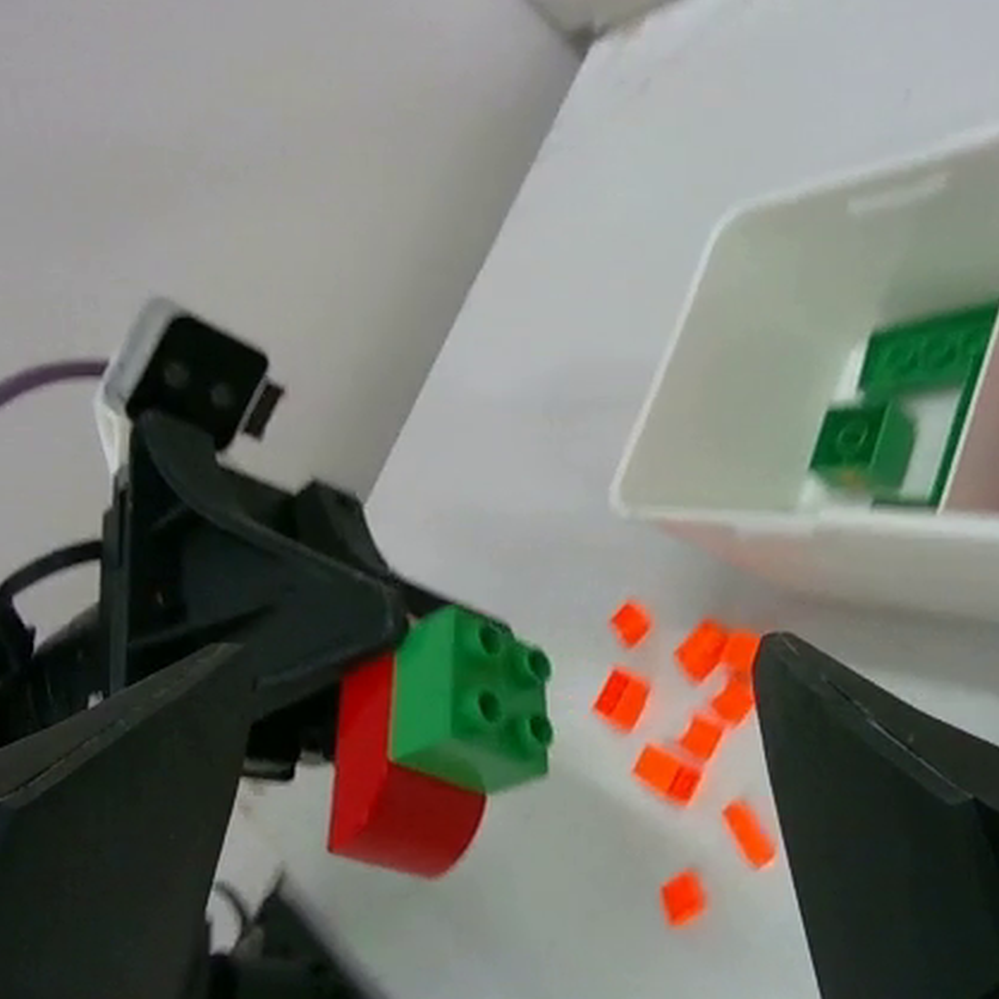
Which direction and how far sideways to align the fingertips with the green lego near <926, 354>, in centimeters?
right 16.6 centimeters
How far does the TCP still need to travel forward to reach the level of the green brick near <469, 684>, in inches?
1.0 inches
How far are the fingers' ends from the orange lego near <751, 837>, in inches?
9.5 inches
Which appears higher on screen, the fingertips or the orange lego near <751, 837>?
the fingertips
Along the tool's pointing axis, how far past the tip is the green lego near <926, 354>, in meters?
0.220 meters
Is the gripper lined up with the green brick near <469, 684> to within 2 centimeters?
no
